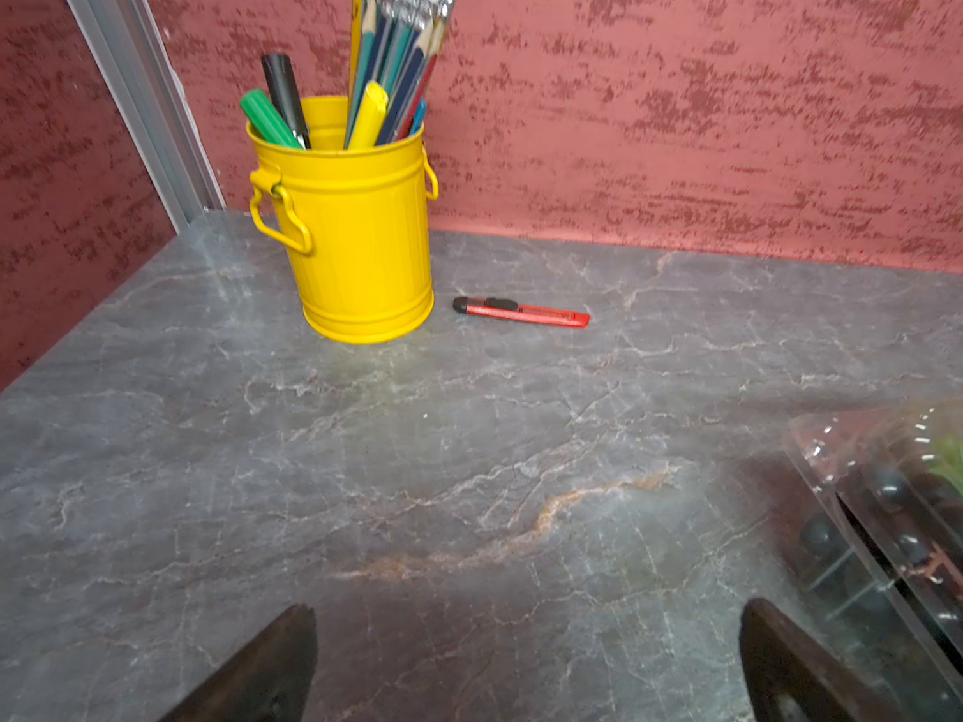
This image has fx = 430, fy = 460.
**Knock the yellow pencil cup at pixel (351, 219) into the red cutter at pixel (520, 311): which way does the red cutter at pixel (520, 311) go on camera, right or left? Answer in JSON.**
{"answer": "right"}

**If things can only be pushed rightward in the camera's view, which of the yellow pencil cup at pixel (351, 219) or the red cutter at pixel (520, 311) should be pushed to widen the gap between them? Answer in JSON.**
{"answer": "the red cutter"}

